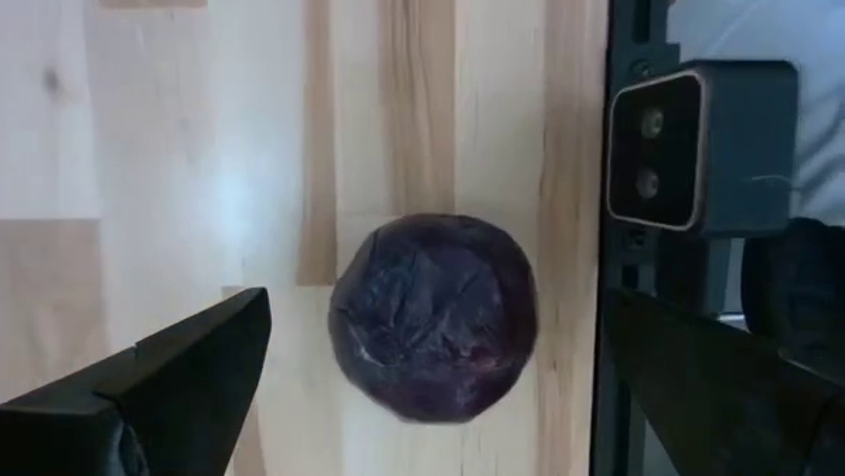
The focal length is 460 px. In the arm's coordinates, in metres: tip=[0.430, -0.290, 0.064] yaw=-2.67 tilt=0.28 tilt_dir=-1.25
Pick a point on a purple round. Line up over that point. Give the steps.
Purple round: pixel (433, 316)
Where the gripper would land: (433, 301)
Error right in the image ≈ 0.000 m
Error up in the image ≈ -0.004 m
Image right, in the arm's axes = (cos(yaw), sin(yaw)) = (cos(-2.67), sin(-2.67)) = (-0.891, -0.454)
Image up, in the arm's axes = (-sin(yaw), cos(yaw)) = (0.454, -0.891)
Move = error right × image right + error up × image up = 0.000 × (-0.891, -0.454) + (-0.004) × (0.454, -0.891) = (-0.002, 0.004) m
Goal = tip + move = (0.430, -0.290) + (-0.002, 0.004) = (0.428, -0.286) m
Distance to move = √((-0.002)² + 0.004²) = 0.004 m
Lined up already (within 0.02 m)? 0.004 < 0.02, so yes
